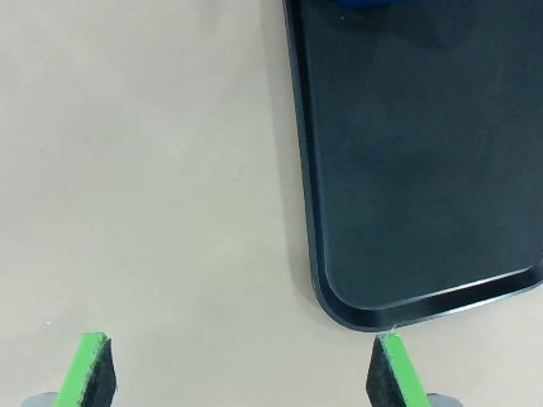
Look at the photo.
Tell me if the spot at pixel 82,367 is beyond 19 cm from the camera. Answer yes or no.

No

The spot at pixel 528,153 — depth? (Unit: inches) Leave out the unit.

13.9

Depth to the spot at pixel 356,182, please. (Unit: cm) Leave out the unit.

32.7

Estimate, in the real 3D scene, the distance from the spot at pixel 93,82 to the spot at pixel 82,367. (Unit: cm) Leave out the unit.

22.2

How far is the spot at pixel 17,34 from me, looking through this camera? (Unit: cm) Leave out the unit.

25.8

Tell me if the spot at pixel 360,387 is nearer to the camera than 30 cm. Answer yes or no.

No

